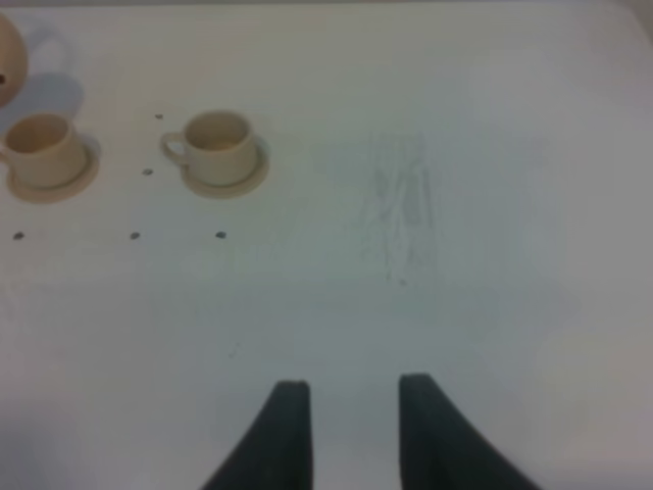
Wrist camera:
Question: Along the viewing direction, how far away is pixel [177, 80]?
Options: 100 cm | 61 cm
Answer: 61 cm

Question: What is the distance between the camera and pixel [387, 390]?
Options: 185 cm | 38 cm | 406 cm | 84 cm
Answer: 38 cm

Question: For pixel [247, 192] and pixel [585, 48], whose distance to the camera is larger?
Options: pixel [247, 192] | pixel [585, 48]
Answer: pixel [585, 48]

Question: Could you tell me how far apart pixel [241, 241] and pixel [247, 192] really are?
Options: 10 cm | 18 cm | 5 cm
Answer: 5 cm

Question: What depth does the camera see pixel [241, 241] at?
Options: 47 cm | 72 cm | 167 cm | 110 cm
Answer: 47 cm

Question: Where along the depth axis is pixel [41, 237], counting from the camera?
Options: 48 cm | 14 cm | 26 cm | 90 cm
Answer: 48 cm

Question: I'd like the distance from the camera to pixel [227, 186].
Options: 105 cm | 50 cm
Answer: 50 cm

